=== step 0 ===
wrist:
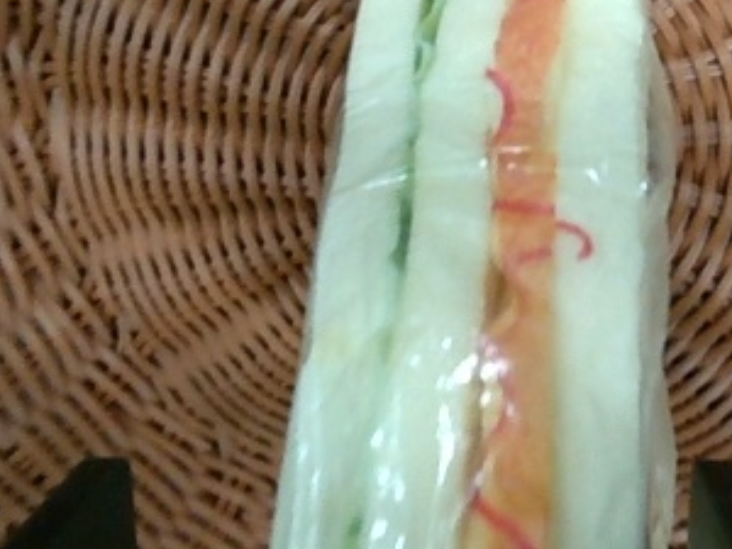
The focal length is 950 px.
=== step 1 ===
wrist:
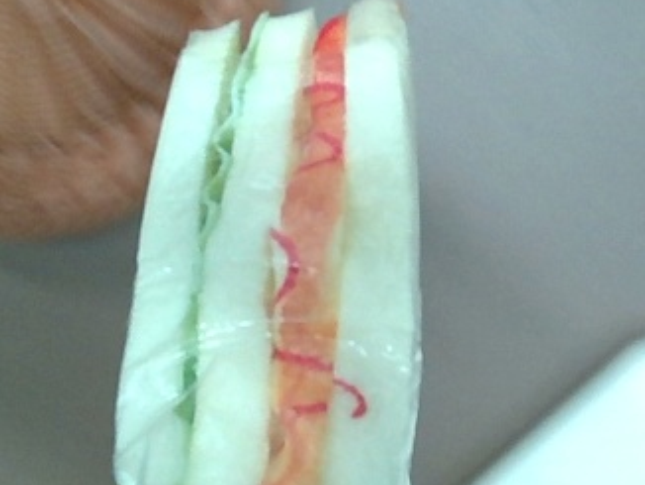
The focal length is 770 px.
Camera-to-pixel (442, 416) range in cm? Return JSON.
{"result_cm": 46.5}

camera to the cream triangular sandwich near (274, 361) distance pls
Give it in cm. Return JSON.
{"result_cm": 11.7}

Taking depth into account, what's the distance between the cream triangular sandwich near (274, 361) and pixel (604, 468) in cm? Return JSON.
{"result_cm": 40.6}

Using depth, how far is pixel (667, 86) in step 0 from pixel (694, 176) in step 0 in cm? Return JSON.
{"result_cm": 3.1}

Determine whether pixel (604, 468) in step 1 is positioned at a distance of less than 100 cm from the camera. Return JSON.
{"result": true}

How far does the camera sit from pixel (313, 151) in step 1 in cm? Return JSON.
{"result_cm": 13.5}

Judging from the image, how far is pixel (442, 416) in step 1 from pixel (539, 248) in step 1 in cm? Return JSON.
{"result_cm": 11.9}

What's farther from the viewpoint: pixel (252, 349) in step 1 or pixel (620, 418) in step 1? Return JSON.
{"result": "pixel (620, 418) in step 1"}

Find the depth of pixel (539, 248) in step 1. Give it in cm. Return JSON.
{"result_cm": 43.0}

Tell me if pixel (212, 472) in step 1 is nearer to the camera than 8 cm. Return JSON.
{"result": false}

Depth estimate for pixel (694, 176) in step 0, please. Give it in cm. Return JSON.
{"result_cm": 20.1}

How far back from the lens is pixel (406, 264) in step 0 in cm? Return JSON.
{"result_cm": 13.6}

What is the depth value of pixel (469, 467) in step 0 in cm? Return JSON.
{"result_cm": 12.5}

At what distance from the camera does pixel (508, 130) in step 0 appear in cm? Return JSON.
{"result_cm": 13.7}

